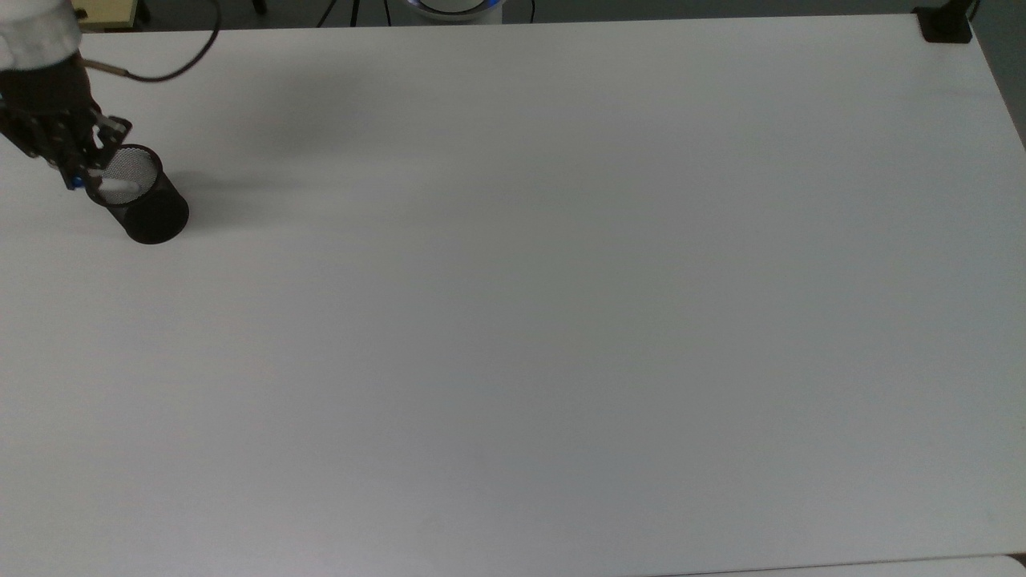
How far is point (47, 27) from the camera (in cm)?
59.4
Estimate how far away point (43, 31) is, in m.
0.594
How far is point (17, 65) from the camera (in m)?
0.603
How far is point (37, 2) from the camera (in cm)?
57.6
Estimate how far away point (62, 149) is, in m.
0.736
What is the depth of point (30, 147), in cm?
71.9
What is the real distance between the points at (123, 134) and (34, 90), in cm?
8.8
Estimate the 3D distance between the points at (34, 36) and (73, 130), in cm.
12.2
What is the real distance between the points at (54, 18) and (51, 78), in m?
0.059
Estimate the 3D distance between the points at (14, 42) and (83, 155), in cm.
15.4
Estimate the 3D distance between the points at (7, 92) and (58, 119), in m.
0.055
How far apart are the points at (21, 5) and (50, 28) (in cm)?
3.0
